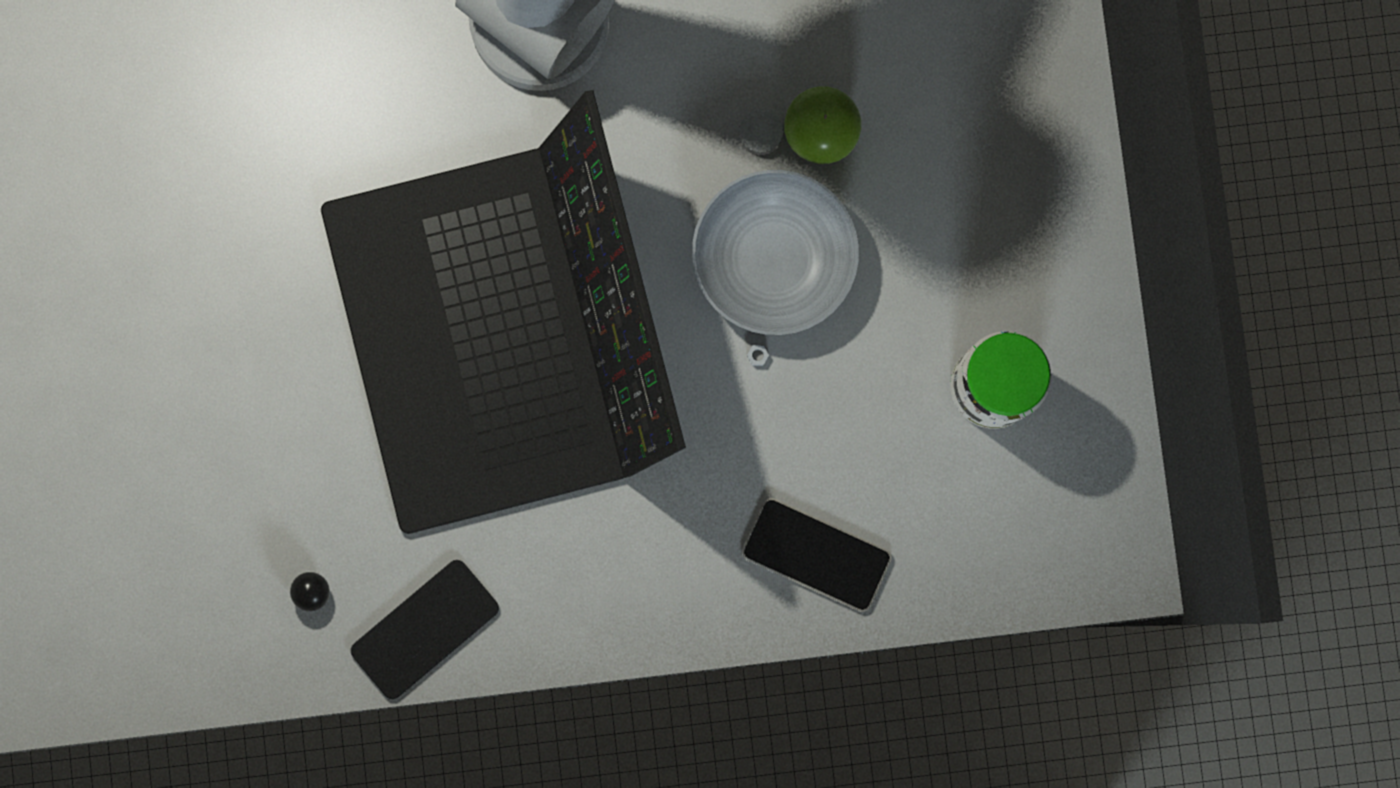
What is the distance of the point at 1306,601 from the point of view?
352.1 centimetres

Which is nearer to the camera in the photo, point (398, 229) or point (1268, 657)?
point (398, 229)

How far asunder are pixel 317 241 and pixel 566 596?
0.443 m

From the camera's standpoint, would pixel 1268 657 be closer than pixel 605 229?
No

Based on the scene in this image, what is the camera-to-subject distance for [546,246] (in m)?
2.597

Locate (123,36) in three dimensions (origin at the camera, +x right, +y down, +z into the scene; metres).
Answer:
(-0.593, -0.368, 2.623)

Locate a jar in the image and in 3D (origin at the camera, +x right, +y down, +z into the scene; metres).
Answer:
(1000, 380), at (0.291, -0.013, 2.473)

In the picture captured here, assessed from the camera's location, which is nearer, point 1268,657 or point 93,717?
point 93,717

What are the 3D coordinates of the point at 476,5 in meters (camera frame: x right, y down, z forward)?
(-0.219, -0.381, 2.504)

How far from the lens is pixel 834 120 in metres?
2.554

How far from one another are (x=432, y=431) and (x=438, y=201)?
235 mm

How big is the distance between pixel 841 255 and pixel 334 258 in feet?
1.690

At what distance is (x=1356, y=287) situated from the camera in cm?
356.4

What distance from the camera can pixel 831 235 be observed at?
2.597 meters

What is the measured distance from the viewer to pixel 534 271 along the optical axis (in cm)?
259.3

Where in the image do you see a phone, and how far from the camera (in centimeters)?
(424,629), 256.2 centimeters

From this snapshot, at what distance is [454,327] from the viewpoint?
258.7cm

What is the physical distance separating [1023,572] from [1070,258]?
1.068 ft

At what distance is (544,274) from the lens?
2.593 metres
